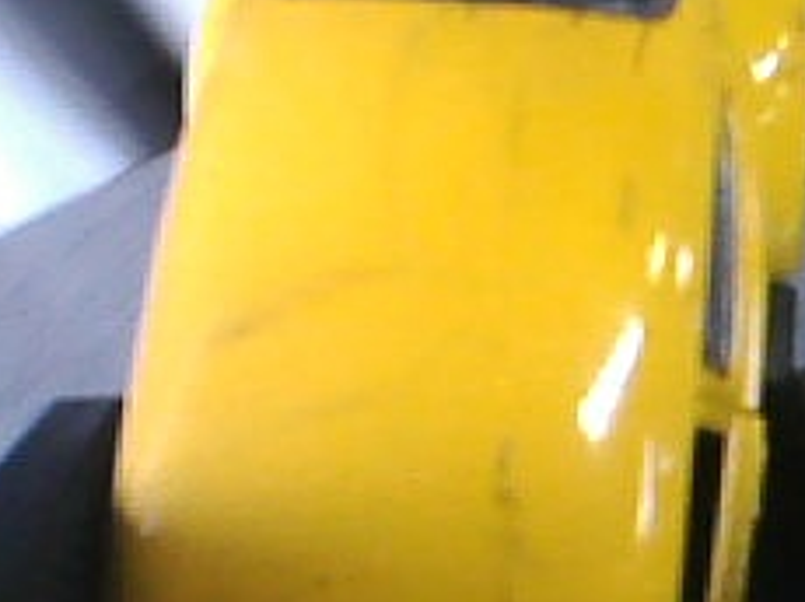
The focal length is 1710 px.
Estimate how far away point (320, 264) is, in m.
0.10
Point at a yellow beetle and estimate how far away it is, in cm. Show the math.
Location: (484, 229)
Opposite edges: (137, 344), (757, 407)
Apparent size = sqrt((757 - 137)^2 + (407 - 344)^2) = 623 px
True size: about 3.6 cm
Depth = focal length * true size / apparent size = 1710 * 3.6 / 623 = 9.9 cm
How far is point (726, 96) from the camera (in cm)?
10.4
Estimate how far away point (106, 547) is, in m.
0.10
